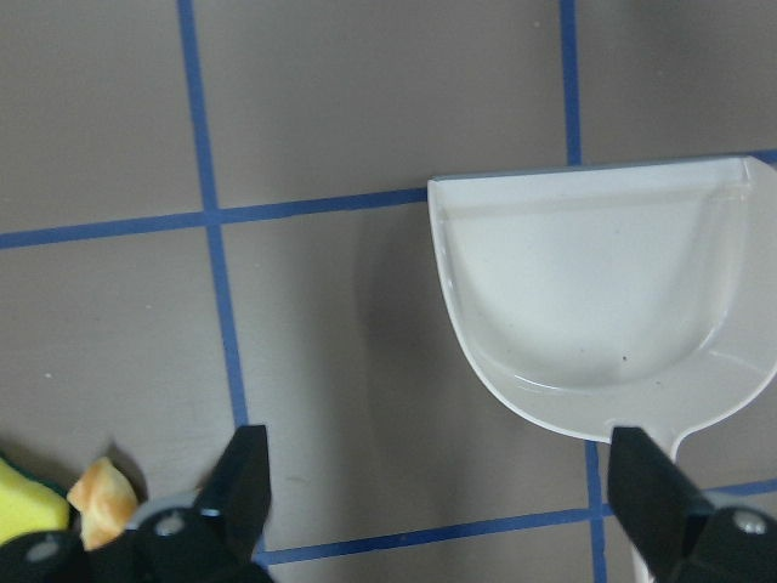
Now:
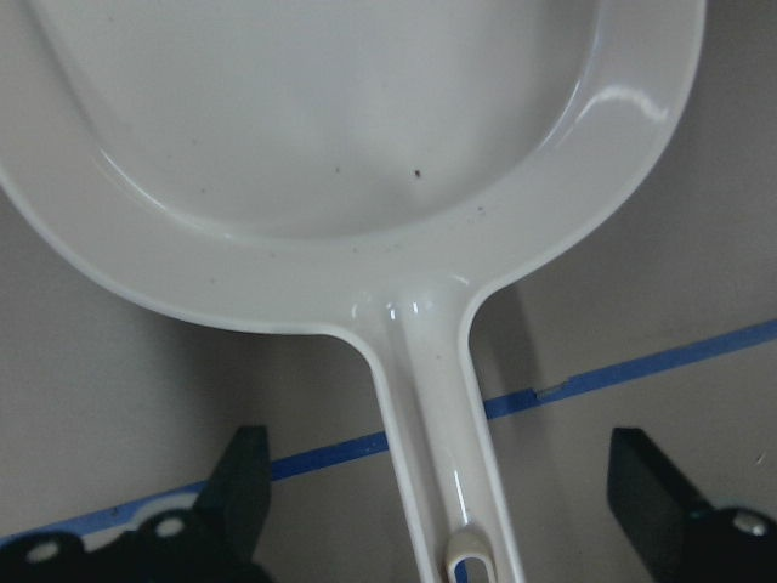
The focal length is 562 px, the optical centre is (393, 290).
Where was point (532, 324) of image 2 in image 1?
hidden
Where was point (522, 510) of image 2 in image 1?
out of view
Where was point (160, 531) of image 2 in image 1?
on the gripper
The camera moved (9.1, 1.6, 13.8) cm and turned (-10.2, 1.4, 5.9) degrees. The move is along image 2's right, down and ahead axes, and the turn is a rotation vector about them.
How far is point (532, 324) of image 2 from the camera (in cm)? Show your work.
Same point in image 1: hidden, so can't triangulate
Depth by eye ≈ 23.1 cm
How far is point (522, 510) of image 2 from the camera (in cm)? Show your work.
Same point in image 1: out of view, so can't triangulate
Depth by eye ≈ 25.1 cm
